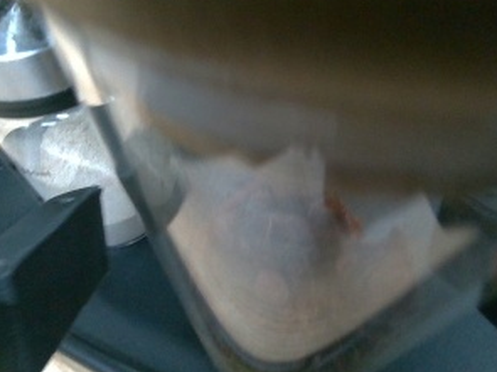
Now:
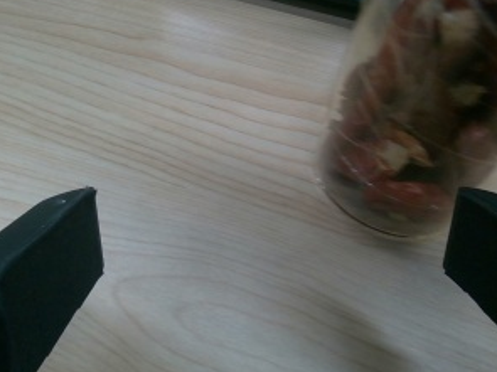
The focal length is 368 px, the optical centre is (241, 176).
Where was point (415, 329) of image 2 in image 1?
out of view
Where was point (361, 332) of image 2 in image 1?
out of view
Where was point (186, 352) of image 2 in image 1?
out of view
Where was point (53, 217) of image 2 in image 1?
on the gripper
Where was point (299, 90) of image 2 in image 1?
out of view
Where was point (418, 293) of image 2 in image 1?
out of view
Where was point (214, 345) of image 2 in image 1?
out of view
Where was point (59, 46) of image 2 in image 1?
out of view
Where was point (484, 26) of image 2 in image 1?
moved
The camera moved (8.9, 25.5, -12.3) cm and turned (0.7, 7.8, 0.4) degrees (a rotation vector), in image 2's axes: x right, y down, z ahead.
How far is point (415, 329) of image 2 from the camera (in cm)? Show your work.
Match in image 1: out of view, so can't triangulate
Depth ≈ 11.4 cm
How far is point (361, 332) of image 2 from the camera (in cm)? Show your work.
Match in image 1: out of view, so can't triangulate
Depth ≈ 11.3 cm
